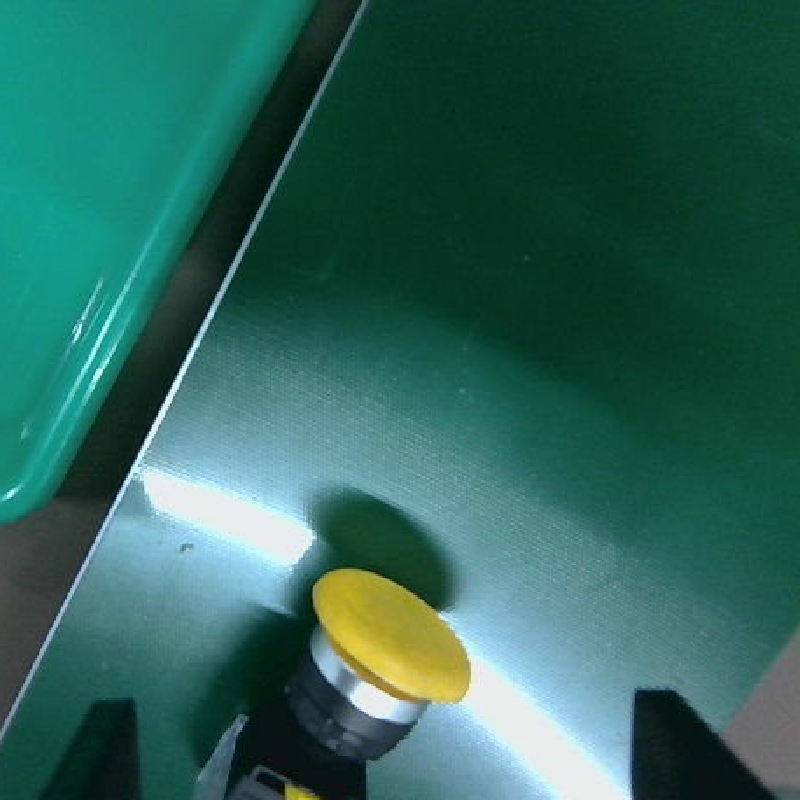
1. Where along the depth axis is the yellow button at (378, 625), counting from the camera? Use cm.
around 17.2 centimeters
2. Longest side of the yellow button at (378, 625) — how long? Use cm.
around 3.8 centimeters
